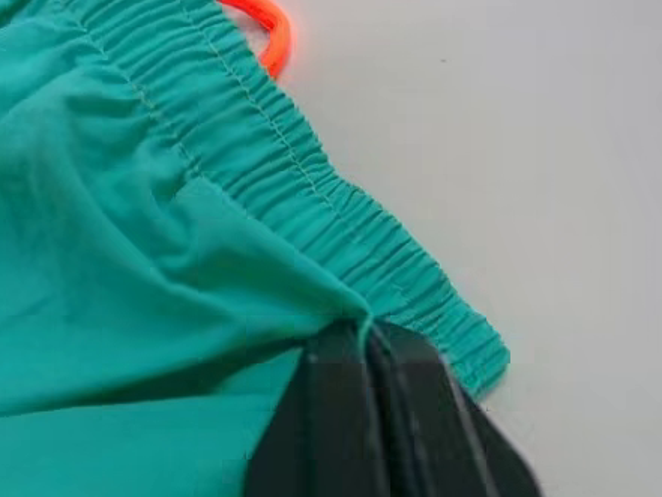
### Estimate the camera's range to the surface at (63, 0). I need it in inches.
4.7 in

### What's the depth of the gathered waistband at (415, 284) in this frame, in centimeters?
9.9 cm

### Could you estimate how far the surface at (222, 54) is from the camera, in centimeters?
11.0 cm

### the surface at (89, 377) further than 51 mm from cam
yes

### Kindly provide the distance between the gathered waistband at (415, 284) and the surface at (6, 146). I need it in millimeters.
78 mm

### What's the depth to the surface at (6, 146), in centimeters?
10.6 cm

